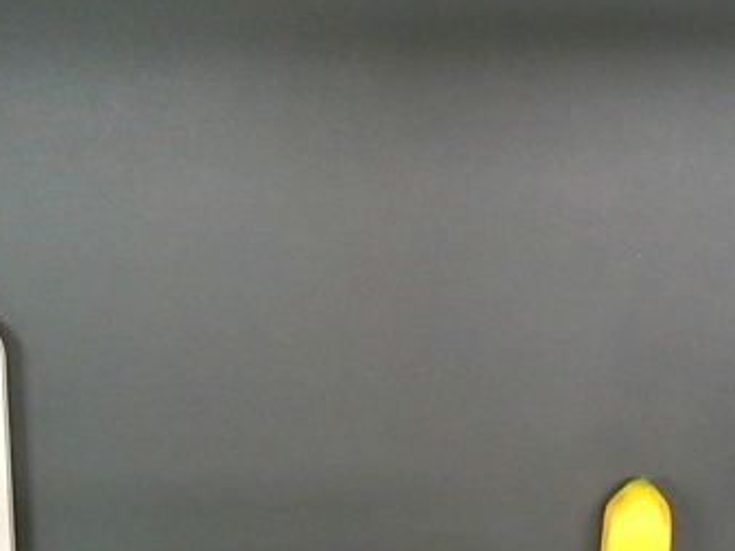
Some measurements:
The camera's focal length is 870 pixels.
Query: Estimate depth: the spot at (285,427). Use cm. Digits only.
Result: 63.1
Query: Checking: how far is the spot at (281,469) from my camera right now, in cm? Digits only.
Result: 63.4
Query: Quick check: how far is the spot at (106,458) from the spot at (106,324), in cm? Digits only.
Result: 9.6
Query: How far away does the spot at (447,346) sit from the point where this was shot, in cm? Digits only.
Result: 60.4
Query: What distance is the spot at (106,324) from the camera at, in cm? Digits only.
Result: 65.3
